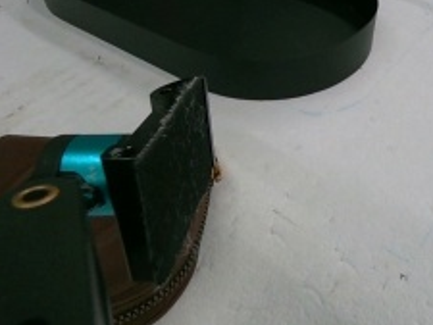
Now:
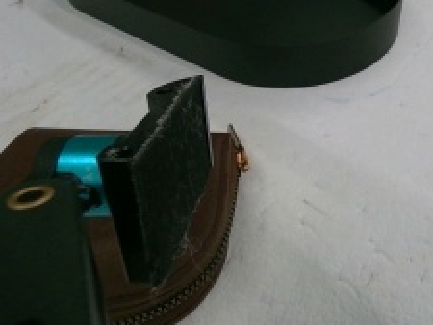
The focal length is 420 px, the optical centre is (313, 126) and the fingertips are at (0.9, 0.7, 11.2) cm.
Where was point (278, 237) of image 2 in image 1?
[247, 245]
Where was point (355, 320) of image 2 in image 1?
out of view
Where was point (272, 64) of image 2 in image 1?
[248, 76]
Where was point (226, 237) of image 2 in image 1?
[196, 245]
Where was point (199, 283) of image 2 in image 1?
[168, 289]
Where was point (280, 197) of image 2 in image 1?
[251, 206]
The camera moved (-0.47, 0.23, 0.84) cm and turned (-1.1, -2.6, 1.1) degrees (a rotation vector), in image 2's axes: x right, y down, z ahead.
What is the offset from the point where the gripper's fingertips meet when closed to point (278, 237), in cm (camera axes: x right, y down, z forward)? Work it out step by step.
In image 1: (247, 245)
Lens distortion: small
Corrected for the turn = (247, 245) rotated by (1.1, 2.6, -1.1) degrees = (269, 237)
Shift in x = 269 - 278 = -9 px, too small to triangulate
Depth ≈ 17.7 cm
Right of the camera = (x - centre x) · depth / focal length = (278 - 313) · 17.7 / 420 = -1.5 cm
Down from the camera = (y - centre y) · depth / focal length = (237 - 126) · 17.7 / 420 = 4.7 cm
From the fingertips = (right, down, depth) - fingertips = (-1.5, 4.7, 17.7) - (0.9, 0.7, 11.2) = (-2.4, 4.0, 6.5) cm
Between the fingers? no
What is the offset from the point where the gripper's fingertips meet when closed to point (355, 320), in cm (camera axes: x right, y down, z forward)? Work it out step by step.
In image 1: out of view, so can't triangulate
Depth ≈ 15.2 cm
Right of the camera = (x - centre x) · depth / focal length = (355 - 313) · 15.2 / 420 = 1.5 cm
Down from the camera = (y - centre y) · depth / focal length = (320 - 126) · 15.2 / 420 = 7.0 cm
From the fingertips = (right, down, depth) - fingertips = (1.5, 7.0, 15.2) - (0.9, 0.7, 11.2) = (0.6, 6.3, 4.0) cm
Between the fingers? no
